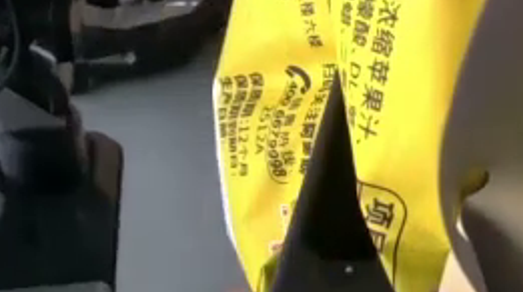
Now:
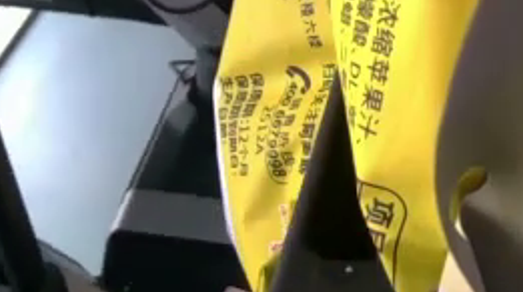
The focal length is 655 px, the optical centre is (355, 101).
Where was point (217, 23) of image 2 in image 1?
[14, 106]
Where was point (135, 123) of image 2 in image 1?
out of view
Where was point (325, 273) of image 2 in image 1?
on the gripper
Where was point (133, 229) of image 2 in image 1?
out of view
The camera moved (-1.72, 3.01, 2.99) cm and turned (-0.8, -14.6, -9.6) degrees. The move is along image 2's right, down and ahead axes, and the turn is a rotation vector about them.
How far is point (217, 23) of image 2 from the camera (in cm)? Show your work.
Match in image 1: (14, 106)
Lens distortion: small
Corrected for the turn = (14, 106) rotated by (0.8, 14.6, 9.6) degrees = (208, 58)
Shift in y = 58 - 23 = 35 px
Pixels from centre = 58 - 101 = -43 px
Depth = (focal length * move down - pixels from centre * move ahead) / shift = (655 * 3.01 - (-43) * 2.99) / 35 = (1971.55 - (-128.57)) / 35 = 2100.12 / 35 = 60.0 cm
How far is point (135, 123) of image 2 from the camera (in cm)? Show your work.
Match in image 1: out of view, so can't triangulate
Depth by eye ≈ 185.6 cm
